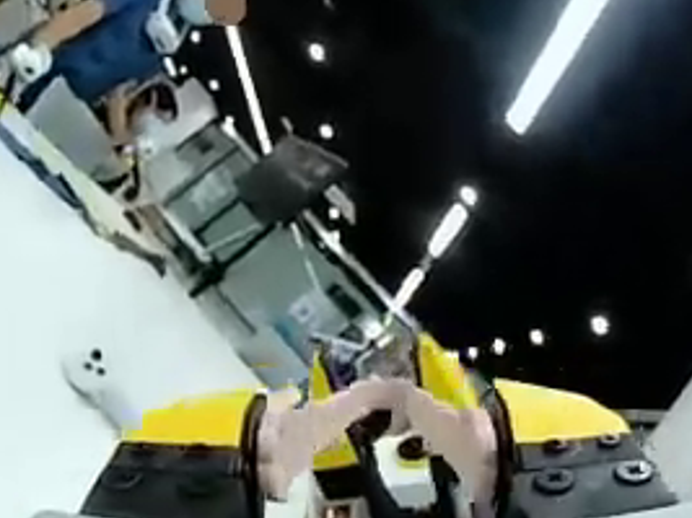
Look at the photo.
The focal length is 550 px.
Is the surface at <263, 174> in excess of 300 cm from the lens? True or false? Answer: false
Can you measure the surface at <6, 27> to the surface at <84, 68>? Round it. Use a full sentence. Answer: A string stretched from the surface at <6, 27> to the surface at <84, 68> would measure 329 cm.
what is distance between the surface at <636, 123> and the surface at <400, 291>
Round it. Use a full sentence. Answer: The actual distance between the surface at <636, 123> and the surface at <400, 291> is close to 403 cm.
